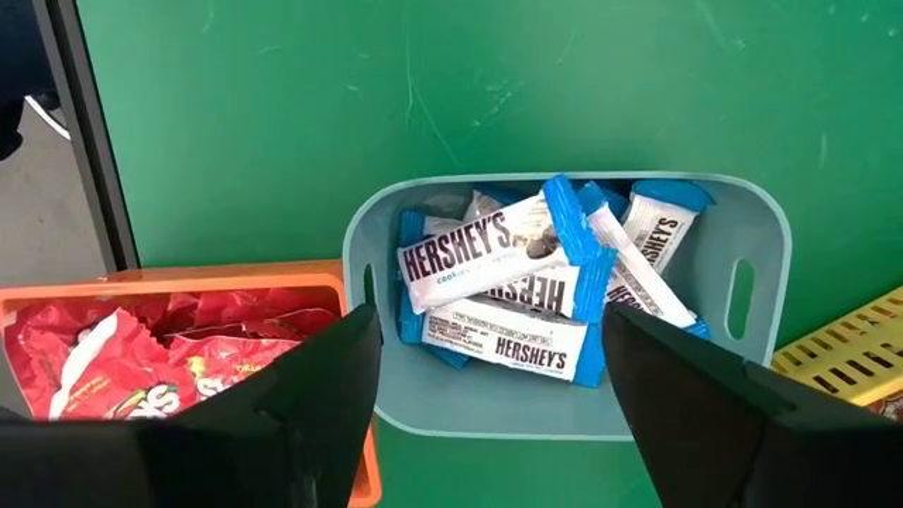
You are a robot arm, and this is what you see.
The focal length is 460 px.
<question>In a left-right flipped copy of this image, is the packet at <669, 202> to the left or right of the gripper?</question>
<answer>left</answer>
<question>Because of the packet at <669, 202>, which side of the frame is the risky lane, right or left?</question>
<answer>right</answer>
